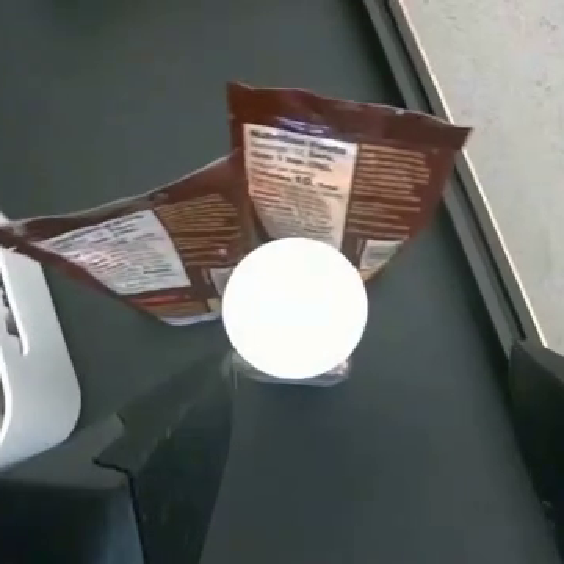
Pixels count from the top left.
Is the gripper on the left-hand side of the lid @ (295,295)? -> No
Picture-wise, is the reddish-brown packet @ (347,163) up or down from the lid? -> up
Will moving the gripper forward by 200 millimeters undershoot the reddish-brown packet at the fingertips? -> No
